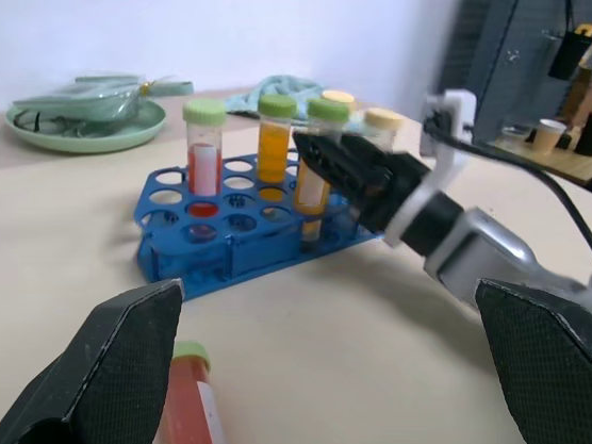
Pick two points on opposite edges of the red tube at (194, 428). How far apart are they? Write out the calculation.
Real size ≈ 2.7 cm
Edge pixels: (168, 434), (219, 424)
Size in pixels = √((219 - 168)² + (434 - 424)²) = 52 px
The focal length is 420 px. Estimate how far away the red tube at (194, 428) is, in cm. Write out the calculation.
Distance from the camera = focal length × real size / size in pixels = 420 × 2.7 / 52 = 21.8 cm
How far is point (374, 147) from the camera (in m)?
0.325
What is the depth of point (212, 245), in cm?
31.3
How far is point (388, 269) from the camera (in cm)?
37.8
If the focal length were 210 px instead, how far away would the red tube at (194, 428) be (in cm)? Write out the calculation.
Distance from the camera = focal length × real size / size in pixels = 210 × 2.7 / 52 = 10.9 cm
